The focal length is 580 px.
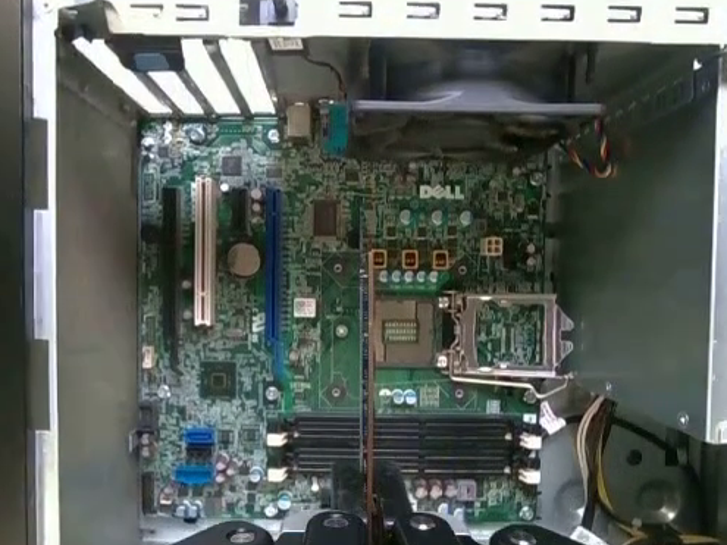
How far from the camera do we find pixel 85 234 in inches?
10.90

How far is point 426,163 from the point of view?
0.354m

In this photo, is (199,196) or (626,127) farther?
(199,196)

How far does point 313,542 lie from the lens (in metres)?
0.104

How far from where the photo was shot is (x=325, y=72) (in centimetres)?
26.6

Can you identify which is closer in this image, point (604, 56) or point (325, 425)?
point (604, 56)

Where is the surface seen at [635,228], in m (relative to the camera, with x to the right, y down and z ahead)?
(0.123, -0.020, 0.273)

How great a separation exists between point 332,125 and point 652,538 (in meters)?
0.289

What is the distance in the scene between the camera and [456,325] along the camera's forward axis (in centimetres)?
34.8

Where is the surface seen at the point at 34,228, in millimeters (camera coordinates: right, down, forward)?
(-113, -15, 193)

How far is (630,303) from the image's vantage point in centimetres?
27.3

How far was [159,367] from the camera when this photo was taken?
343mm

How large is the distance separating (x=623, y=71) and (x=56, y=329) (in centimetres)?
24.7

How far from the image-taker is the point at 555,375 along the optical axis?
0.331 m

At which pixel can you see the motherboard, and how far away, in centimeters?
(325, 282), 35.0 centimeters

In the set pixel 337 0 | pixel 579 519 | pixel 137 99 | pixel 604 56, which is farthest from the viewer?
pixel 579 519

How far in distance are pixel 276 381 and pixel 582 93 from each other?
0.226 metres

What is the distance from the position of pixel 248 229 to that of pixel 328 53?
149mm
